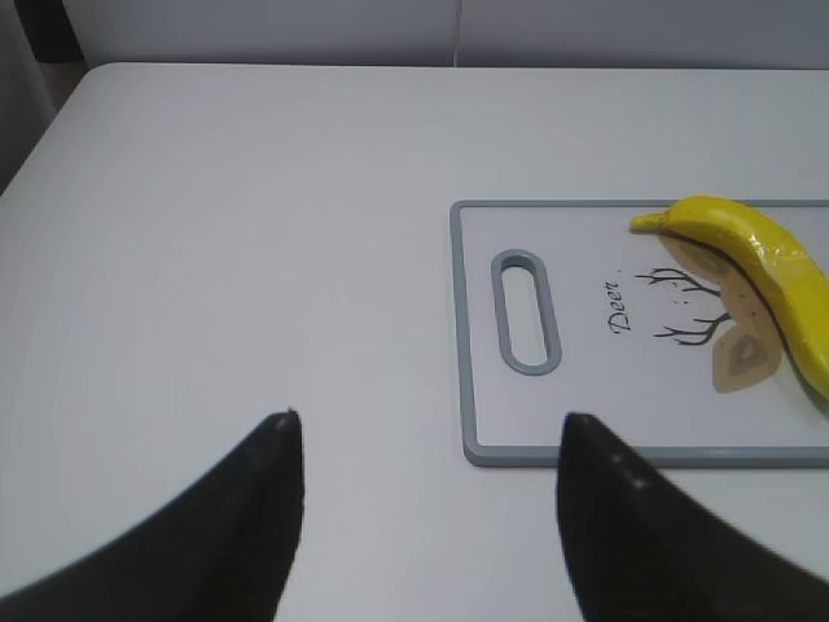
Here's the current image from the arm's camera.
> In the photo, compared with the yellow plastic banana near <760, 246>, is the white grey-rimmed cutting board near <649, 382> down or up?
Down
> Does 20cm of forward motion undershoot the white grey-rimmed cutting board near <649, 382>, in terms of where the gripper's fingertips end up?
Yes
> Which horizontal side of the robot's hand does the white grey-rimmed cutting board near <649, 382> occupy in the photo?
Right
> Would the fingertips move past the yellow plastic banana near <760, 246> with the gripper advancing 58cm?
Yes
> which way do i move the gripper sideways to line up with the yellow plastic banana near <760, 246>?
Right
